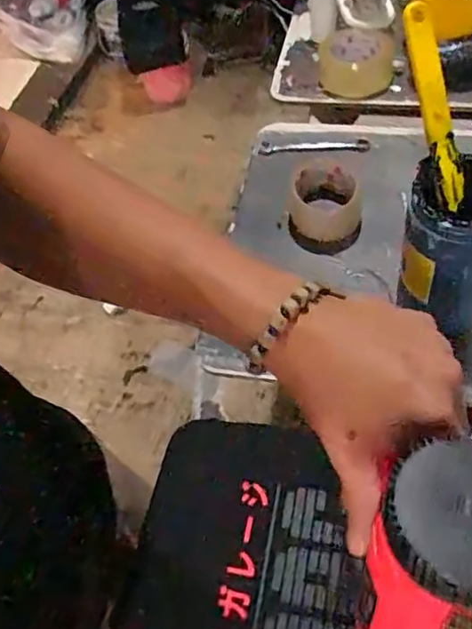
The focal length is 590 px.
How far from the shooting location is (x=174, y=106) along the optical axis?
2207mm

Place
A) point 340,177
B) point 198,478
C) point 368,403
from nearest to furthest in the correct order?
point 368,403
point 198,478
point 340,177

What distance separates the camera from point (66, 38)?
2.152 m

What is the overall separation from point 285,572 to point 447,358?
11.35 inches

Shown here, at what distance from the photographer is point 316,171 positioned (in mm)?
731

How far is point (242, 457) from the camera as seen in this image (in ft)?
1.852

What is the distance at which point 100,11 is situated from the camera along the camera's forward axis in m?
2.141

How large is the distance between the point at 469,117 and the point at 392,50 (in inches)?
6.37

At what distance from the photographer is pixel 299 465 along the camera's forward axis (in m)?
0.556

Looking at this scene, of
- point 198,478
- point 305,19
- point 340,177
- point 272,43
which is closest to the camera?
point 198,478

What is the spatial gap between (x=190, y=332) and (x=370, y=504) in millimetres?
1309

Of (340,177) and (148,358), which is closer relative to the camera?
(340,177)

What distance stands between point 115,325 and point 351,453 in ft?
4.648

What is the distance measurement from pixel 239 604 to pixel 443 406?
30.0 cm

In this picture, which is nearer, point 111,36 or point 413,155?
point 413,155

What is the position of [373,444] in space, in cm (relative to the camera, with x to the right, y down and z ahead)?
(7.2, 6.7, 30.4)

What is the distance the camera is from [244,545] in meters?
0.525

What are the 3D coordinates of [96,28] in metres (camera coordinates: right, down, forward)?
(-0.528, -1.086, 2.183)

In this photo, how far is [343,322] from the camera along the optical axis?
0.318 m

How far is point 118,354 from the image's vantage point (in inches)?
64.41

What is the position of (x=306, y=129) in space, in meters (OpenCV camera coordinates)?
(0.100, -0.263, 0.806)

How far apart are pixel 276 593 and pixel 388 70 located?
2.475 ft

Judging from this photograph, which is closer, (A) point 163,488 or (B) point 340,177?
(A) point 163,488
